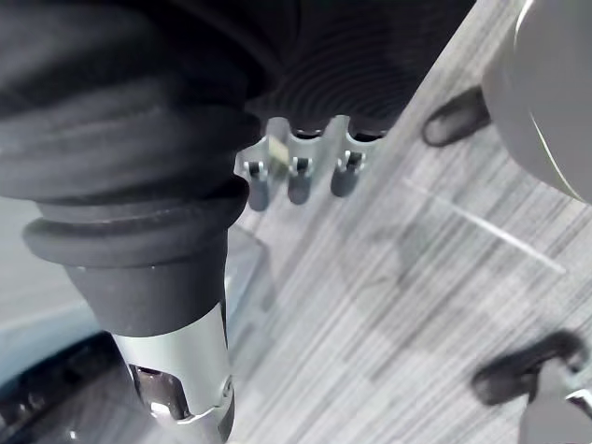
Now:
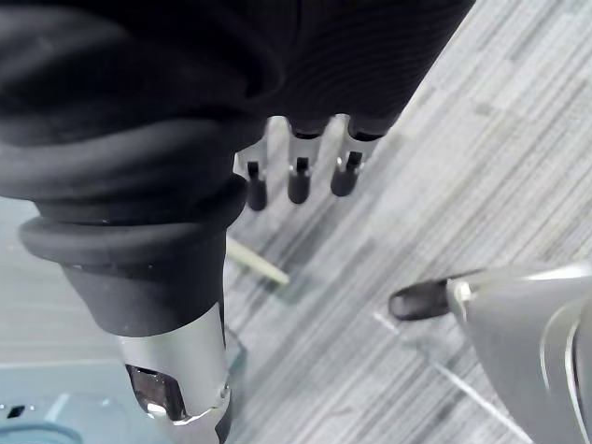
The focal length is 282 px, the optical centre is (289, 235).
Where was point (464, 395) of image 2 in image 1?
[501, 242]
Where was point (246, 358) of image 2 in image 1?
[268, 254]
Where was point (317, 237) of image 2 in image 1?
hidden
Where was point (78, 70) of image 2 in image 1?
on the gripper
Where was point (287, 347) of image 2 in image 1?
[310, 234]
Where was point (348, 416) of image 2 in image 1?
[383, 284]
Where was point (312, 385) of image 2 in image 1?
[343, 264]
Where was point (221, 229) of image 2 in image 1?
on the gripper
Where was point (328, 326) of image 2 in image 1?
[353, 205]
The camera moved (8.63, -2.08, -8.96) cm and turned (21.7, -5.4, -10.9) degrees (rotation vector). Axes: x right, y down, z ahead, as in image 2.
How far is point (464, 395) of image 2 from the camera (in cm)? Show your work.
Match in image 1: (501, 242)
Lens distortion: small
Corrected for the turn = (501, 242) rotated by (-21.7, 5.4, 10.9) degrees = (559, 415)
Shift in x = 559 − 464 = 95 px
Pixels from centre = 559 − 289 = 270 px
Depth = (focal length × move right − pixels from centre × move ahead) / shift = (282 × 8.63 − 270 × (-8.96)) / 95 = (2433.66 − (-2419.2)) / 95 = 4852.86 / 95 = 51.1 cm
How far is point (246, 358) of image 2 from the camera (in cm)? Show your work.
Match in image 1: (268, 254)
Lens distortion: small
Corrected for the turn = (268, 254) rotated by (-21.7, 5.4, 10.9) degrees = (280, 367)
Shift in x = 280 − 246 = 34 px
Pixels from centre = 280 − 289 = -9 px
Depth = (focal length × move right − pixels from centre × move ahead) / shift = (282 × 8.63 − (-9) × (-8.96)) / 34 = (2433.66 − 80.64) / 34 = 2353.02 / 34 = 69.2 cm
